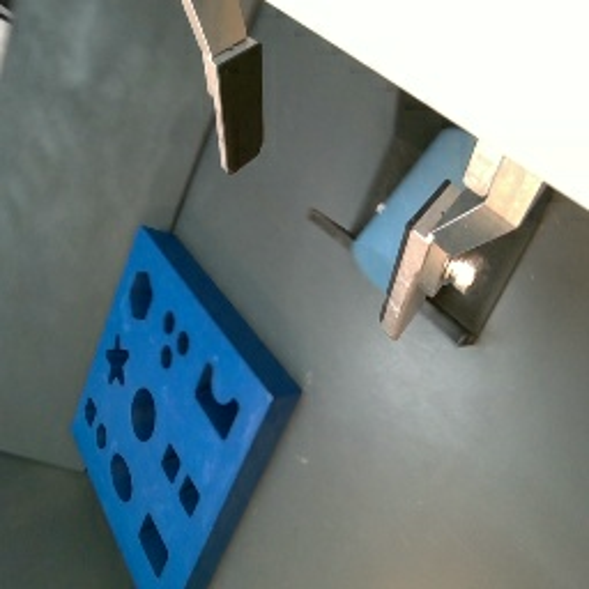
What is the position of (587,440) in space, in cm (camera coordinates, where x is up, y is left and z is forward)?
(-6.8, -19.0, 22.6)

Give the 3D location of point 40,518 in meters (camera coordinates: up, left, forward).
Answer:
(-0.213, 0.317, 0.457)

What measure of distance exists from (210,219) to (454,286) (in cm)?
26.7

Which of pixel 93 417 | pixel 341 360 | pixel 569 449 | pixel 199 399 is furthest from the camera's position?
pixel 93 417

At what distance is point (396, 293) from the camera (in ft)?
0.392

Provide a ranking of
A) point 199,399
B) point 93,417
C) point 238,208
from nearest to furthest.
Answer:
point 199,399 → point 238,208 → point 93,417

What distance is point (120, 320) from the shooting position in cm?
41.5

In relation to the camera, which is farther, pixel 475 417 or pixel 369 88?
pixel 369 88

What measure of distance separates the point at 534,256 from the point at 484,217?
195 mm

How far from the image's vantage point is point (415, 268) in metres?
0.109

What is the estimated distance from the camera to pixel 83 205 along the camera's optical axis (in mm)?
419

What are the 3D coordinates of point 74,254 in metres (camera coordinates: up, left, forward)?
(0.039, 0.257, 0.433)

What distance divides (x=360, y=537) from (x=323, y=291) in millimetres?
162

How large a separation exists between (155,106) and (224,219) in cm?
12.2

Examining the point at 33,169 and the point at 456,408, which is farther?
the point at 33,169

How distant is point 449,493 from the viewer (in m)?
0.267

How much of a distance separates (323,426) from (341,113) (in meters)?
0.216

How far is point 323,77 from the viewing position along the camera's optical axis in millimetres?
346

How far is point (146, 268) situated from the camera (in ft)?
1.296

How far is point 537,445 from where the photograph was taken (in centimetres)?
24.0

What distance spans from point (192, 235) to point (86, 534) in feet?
1.068

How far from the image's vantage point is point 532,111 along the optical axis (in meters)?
0.063

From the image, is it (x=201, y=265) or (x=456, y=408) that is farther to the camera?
(x=201, y=265)
